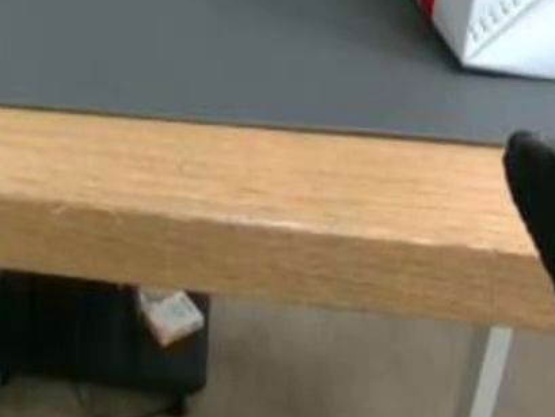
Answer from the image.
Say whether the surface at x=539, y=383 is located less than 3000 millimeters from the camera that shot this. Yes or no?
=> yes
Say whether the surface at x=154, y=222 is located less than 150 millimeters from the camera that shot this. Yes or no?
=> no
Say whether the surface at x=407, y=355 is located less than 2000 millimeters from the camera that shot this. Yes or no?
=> yes
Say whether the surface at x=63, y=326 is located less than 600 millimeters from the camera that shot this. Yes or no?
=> no
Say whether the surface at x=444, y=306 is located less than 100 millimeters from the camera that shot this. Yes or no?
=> no
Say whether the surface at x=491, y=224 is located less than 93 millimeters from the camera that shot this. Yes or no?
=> no
